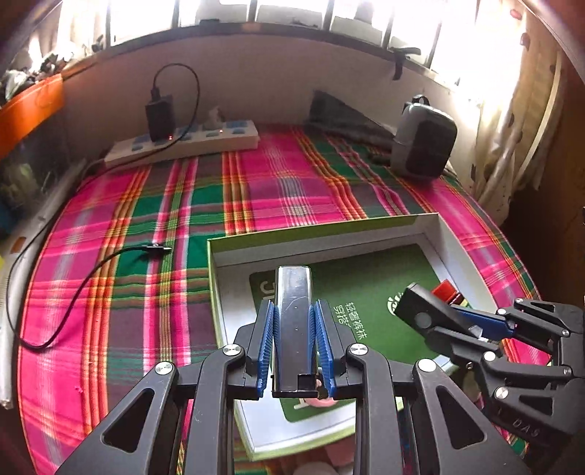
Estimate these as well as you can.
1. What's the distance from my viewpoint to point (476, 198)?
That's 17.5 in.
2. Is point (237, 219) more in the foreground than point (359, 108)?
yes
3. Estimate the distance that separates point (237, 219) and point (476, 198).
About 23.8 in, straight-line.
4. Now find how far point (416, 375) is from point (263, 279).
About 5.4 in apart.
